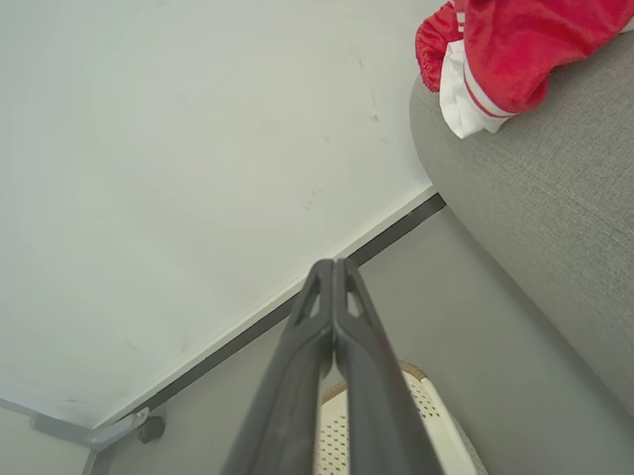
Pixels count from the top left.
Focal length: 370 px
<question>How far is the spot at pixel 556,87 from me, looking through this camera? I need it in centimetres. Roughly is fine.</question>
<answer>26</answer>
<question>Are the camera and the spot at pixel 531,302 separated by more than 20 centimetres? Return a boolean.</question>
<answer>true</answer>
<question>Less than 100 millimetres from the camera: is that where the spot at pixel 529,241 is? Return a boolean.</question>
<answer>false</answer>
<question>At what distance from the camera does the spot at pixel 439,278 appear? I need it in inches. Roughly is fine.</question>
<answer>26</answer>
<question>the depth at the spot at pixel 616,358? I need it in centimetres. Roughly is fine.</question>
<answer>22</answer>
